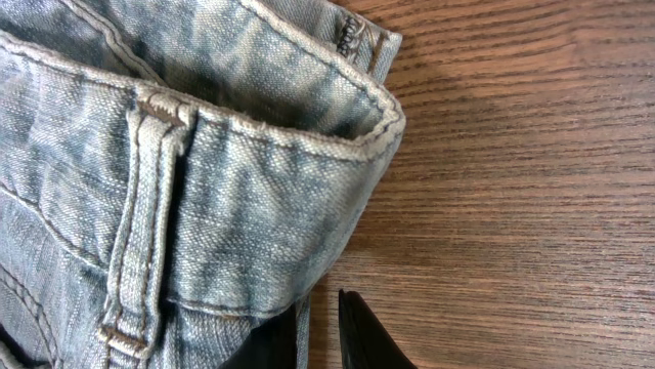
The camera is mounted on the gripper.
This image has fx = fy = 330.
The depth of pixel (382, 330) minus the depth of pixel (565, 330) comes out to -3.3 cm.
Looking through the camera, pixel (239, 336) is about 8.4 cm away.
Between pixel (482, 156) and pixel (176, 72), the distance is 9.9 cm.
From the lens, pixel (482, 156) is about 9.6 cm away.
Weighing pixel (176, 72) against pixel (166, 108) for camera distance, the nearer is pixel (166, 108).
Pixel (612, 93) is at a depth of 8.5 cm.
